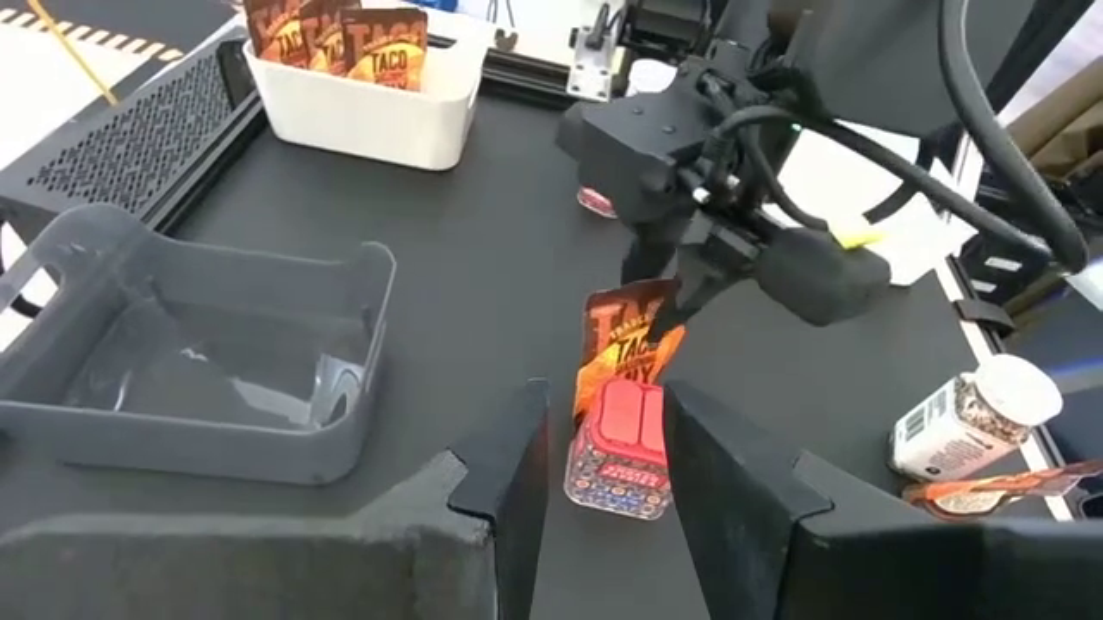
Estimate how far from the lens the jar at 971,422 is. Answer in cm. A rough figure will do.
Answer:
The camera is 36 cm from the jar at 971,422.
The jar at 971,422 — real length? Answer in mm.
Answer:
Around 112 mm long.
